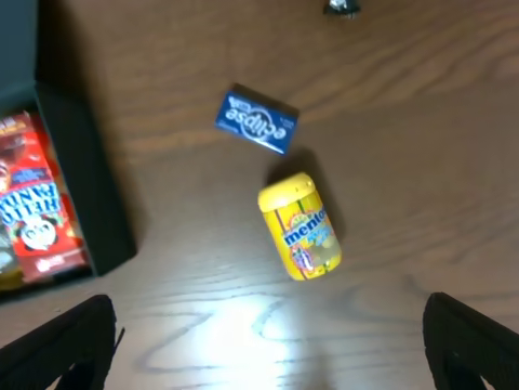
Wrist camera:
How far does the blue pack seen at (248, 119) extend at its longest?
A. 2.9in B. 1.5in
A.

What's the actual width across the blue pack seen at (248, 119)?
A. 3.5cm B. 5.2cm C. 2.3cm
A.

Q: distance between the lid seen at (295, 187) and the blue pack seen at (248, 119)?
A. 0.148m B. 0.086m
B.

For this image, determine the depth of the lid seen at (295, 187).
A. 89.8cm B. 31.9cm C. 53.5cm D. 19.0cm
B.

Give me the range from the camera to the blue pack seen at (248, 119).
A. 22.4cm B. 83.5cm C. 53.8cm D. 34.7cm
D.

